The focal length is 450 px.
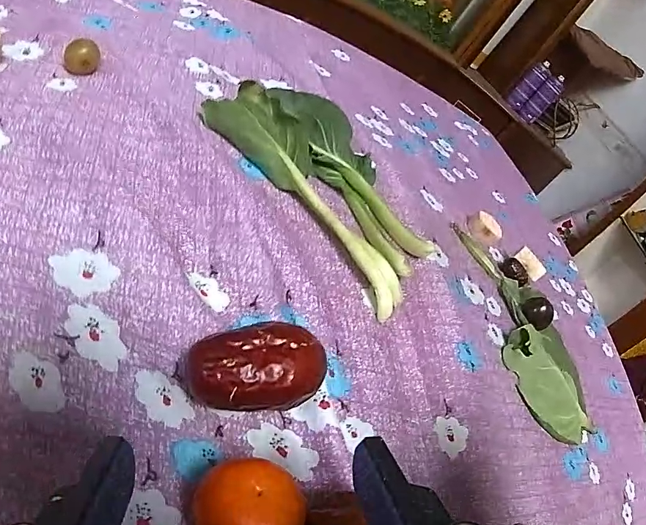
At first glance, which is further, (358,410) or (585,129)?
(585,129)

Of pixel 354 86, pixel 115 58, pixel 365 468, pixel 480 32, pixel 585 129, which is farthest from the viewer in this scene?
pixel 585 129

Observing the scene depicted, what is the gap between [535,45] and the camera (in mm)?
1329

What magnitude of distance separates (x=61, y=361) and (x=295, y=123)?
19.5 centimetres

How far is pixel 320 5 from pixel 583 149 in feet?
3.737

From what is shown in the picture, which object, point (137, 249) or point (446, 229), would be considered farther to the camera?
point (446, 229)

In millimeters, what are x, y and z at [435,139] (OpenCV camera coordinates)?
(131, -142, 495)

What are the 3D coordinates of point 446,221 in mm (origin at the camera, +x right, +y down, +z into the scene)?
(102, -35, 361)

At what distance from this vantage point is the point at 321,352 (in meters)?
0.161

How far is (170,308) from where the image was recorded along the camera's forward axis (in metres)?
0.163

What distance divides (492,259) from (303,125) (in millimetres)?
197

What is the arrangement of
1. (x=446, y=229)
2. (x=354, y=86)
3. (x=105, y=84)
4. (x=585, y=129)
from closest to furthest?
1. (x=105, y=84)
2. (x=446, y=229)
3. (x=354, y=86)
4. (x=585, y=129)

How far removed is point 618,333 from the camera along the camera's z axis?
117.6 cm

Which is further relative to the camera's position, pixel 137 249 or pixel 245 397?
pixel 137 249

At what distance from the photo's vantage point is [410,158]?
0.409 meters

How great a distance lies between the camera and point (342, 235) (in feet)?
0.776

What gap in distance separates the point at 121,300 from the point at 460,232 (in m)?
0.280

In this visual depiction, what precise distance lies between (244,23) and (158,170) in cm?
28.6

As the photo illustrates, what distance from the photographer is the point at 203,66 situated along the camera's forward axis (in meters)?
0.309

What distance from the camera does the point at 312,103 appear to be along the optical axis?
11.82 inches

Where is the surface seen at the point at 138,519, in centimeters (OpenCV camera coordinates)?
(-5.3, 7.5, 10.9)

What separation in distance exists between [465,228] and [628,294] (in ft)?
4.137

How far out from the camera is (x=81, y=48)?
22.1cm
